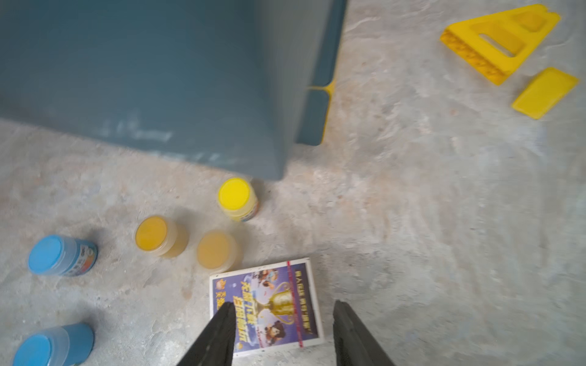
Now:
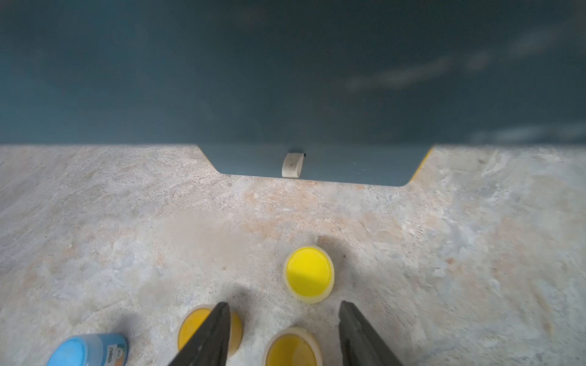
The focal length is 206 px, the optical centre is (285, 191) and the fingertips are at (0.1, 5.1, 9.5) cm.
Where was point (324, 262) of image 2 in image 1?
[246, 188]
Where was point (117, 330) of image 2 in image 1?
[87, 239]
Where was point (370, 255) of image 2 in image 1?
[288, 191]
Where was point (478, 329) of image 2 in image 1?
[345, 238]
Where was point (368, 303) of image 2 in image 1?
[280, 223]
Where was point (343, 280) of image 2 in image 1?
[265, 207]
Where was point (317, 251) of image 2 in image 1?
[242, 181]
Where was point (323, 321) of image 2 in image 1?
[247, 233]
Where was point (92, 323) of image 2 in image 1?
[65, 234]
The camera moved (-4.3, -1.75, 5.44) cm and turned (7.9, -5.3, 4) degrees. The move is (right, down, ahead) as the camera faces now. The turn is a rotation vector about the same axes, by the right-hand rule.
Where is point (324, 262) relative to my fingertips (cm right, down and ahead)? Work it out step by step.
Same point in image 1: (246, 188)
Lens distortion: small
Without the rotation = (246, 188) rotated by (-7.9, 5.3, -4) degrees = (266, 218)
Shift in x = 266 − 324 = -58 px
Pixels from centre = 266 − 285 = -19 px
Depth = (focal length × move right − pixels from centre × move ahead) ÷ shift = (206 × (-4.3) − (-19) × 5.44) ÷ (-58) = (-885.8 − (-103.36)) ÷ (-58) = -782.44 ÷ (-58) = 13.5 cm
Right of the camera ≈ 2.6 cm
Down from the camera ≈ 4.3 cm
Offset = (right, down, depth) − fingertips = (2.6, 4.3, 13.5) − (0.1, 5.1, 9.5) = (2.5, -0.8, 4.0) cm
Between the fingers? no
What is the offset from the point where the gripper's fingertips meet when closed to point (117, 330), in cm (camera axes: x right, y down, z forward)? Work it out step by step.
Same point in image 1: (87, 239)
Lens distortion: small, but non-square pixels can throw off triangulation
Estimated depth ≈ 17.5 cm
Right of the camera ≈ -14.3 cm
Down from the camera ≈ 11.0 cm
Offset = (right, down, depth) − fingertips = (-14.3, 11.0, 17.5) − (0.1, 5.1, 9.5) = (-14.4, 5.9, 8.0) cm
Between the fingers? no
